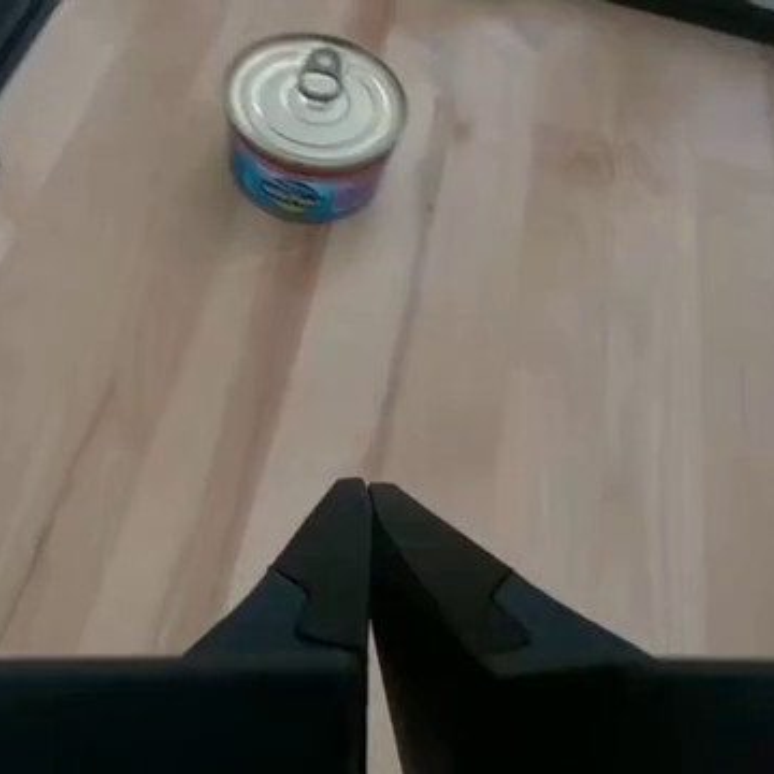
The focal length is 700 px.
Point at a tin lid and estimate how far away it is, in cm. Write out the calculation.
Location: (314, 95)
Opposite edges: (228, 101), (403, 101)
Span in the image = 403 - 228 = 175 px
True span ≈ 8.1 cm
Distance = focal length × true span / span in the image = 700 × 8.1 / 175 = 32.4 cm
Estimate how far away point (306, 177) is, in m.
0.312
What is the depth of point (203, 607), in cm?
25.8
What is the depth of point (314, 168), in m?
0.307
